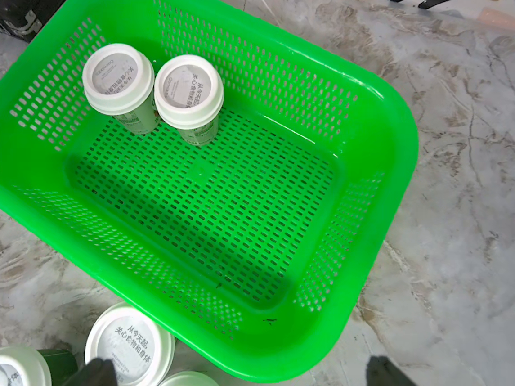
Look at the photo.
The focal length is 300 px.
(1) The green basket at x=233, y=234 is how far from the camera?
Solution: Looks like 0.339 meters.
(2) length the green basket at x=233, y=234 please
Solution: Somewhere around 0.374 meters.
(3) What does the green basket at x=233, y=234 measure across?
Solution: Looks like 0.267 meters.
